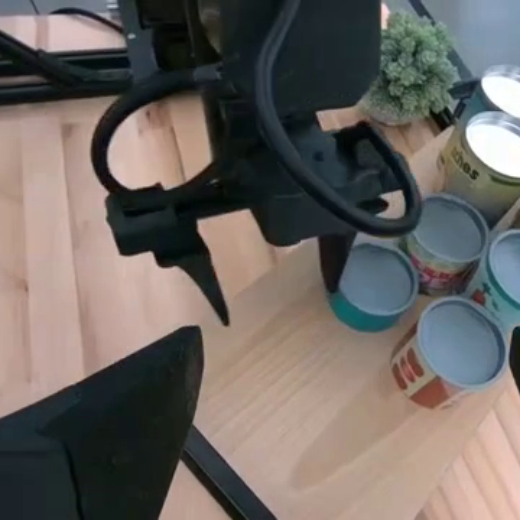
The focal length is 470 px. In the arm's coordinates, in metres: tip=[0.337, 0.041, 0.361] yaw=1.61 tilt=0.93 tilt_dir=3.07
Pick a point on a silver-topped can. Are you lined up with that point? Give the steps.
Silver-topped can: pixel (494, 156)
Spot straight below the gripper: (287, 477)
Error right in the image ≈ 0.140 m
Error up in the image ≈ 0.212 m
Image right, in the arm's axes = (cos(yaw), sin(yaw)) = (cos(1.61), sin(1.61)) = (-0.039, 0.999)
Image up, in the arm's axes = (-sin(yaw), cos(yaw)) = (-0.999, -0.039)
Move = error right × image right + error up × image up = 0.140 × (-0.039, 0.999) + 0.212 × (-0.999, -0.039) = (-0.217, 0.132) m
Goal = tip + move = (0.337, 0.041) + (-0.217, 0.132) = (0.120, 0.173) m
Length of the move = √((-0.217)² + 0.132²) = 0.254 m
Lined up (within 0.02 m)? 0.254 ≥ 0.02, so no
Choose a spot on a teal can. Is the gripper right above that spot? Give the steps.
Teal can: pixel (373, 296)
Spot straight below the gripper: (287, 477)
Error right in the image ≈ 0.058 m
Error up in the image ≈ 0.122 m
Image right, in the arm's axes = (cos(yaw), sin(yaw)) = (cos(1.61), sin(1.61)) = (-0.039, 0.999)
Image up, in the arm's axes = (-sin(yaw), cos(yaw)) = (-0.999, -0.039)
Move = error right × image right + error up × image up = 0.058 × (-0.039, 0.999) + 0.122 × (-0.999, -0.039) = (-0.124, 0.053) m
Goal = tip + move = (0.337, 0.041) + (-0.124, 0.053) = (0.213, 0.094) m
Length of the move = √((-0.124)² + 0.053²) = 0.135 m
Lined up (within 0.02 m)? 0.135 ≥ 0.02, so no
